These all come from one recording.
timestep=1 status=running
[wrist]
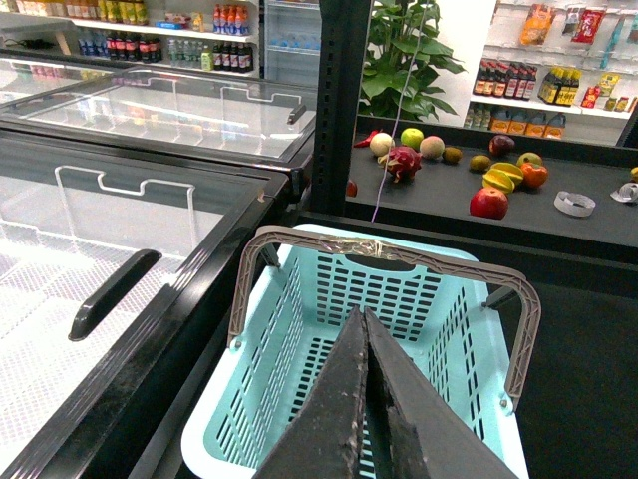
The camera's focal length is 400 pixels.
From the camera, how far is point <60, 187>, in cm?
about 90.4 cm

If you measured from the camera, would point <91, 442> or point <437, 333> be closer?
point <91, 442>

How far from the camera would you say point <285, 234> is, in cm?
about 40.5 cm

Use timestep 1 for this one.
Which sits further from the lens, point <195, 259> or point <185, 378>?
point <195, 259>

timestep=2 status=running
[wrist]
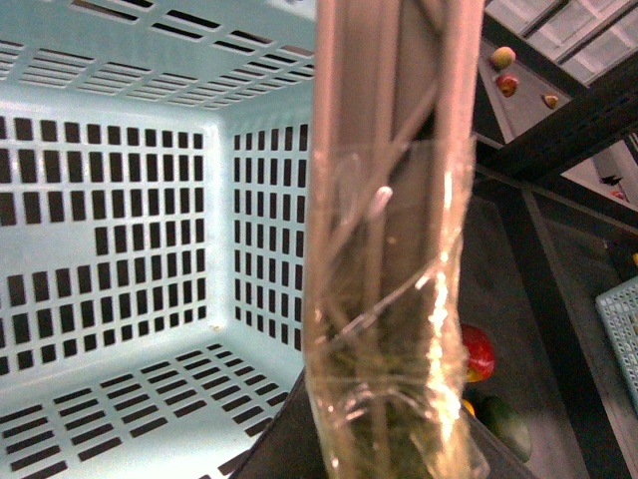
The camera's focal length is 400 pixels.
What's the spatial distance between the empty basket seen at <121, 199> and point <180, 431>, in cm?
about 17.4 cm

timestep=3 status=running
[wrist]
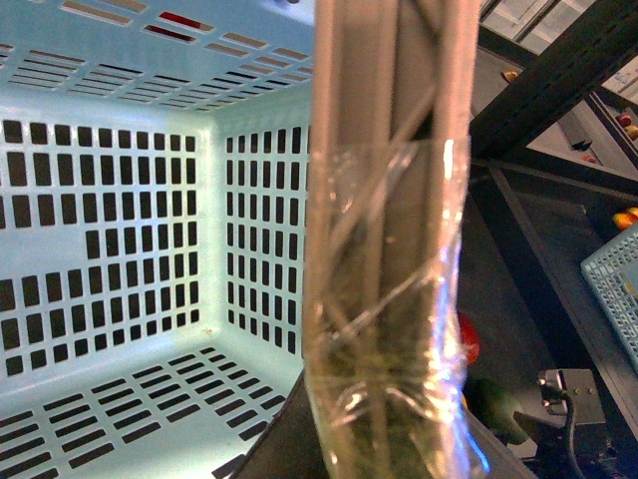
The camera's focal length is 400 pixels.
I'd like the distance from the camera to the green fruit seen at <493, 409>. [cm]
about 57.6 cm

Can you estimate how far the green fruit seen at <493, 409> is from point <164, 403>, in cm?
about 48.4 cm

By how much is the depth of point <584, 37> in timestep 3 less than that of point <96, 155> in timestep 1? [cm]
21.4 cm

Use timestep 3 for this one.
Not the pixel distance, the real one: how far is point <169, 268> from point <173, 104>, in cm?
about 13.4 cm

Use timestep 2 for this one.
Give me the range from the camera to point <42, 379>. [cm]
about 28.0 cm

